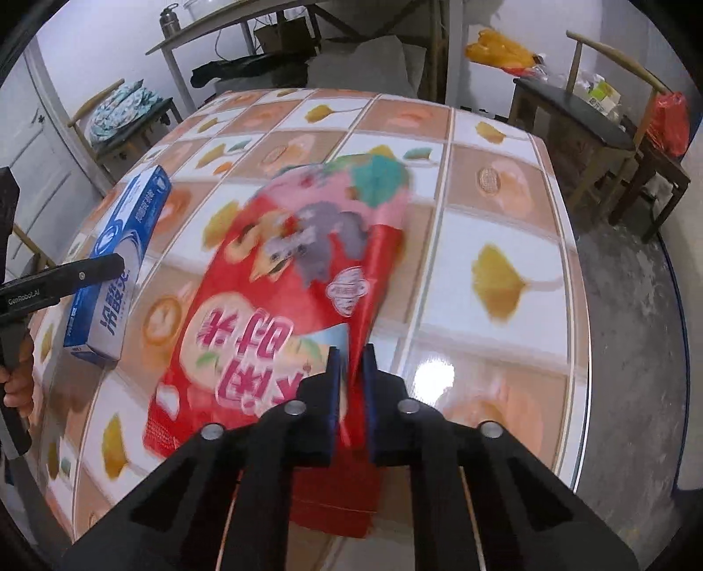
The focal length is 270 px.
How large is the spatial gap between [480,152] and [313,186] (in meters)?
0.17

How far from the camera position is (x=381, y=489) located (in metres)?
0.10

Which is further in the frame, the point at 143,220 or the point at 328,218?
the point at 143,220

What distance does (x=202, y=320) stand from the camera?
0.14 metres

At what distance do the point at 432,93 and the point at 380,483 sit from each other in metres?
1.48

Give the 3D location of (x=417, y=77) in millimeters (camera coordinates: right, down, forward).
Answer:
(314, -982, 929)

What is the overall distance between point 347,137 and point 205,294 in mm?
195

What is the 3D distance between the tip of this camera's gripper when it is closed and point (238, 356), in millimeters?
59

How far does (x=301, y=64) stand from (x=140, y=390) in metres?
1.31

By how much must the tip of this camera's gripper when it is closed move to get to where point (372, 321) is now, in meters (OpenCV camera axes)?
(0.011, -0.020, 0.009)

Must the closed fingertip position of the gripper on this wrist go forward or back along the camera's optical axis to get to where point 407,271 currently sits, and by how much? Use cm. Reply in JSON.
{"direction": "forward", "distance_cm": 2.2}

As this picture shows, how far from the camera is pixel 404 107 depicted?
0.868 ft

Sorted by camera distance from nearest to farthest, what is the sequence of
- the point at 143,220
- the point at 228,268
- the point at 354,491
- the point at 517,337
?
1. the point at 354,491
2. the point at 517,337
3. the point at 228,268
4. the point at 143,220

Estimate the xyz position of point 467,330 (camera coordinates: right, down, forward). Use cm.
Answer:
(6.1, 2.1, 12.9)

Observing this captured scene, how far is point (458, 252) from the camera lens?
15.3cm

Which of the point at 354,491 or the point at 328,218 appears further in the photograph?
the point at 328,218

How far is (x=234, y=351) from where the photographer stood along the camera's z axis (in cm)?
13.1

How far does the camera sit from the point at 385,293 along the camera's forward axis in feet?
0.48

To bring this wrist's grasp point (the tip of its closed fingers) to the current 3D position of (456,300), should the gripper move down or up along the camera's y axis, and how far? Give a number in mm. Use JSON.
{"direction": "up", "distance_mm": 31}

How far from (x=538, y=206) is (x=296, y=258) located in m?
0.19

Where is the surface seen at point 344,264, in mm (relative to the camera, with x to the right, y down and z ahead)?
(-2, -13, 137)

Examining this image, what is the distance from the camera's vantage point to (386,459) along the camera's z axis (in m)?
0.07

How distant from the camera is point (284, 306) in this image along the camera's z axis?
0.454ft

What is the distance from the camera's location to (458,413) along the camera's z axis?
0.11 meters

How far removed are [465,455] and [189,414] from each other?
0.13 metres

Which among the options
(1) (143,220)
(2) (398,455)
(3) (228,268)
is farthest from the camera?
(1) (143,220)

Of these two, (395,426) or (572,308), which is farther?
(572,308)
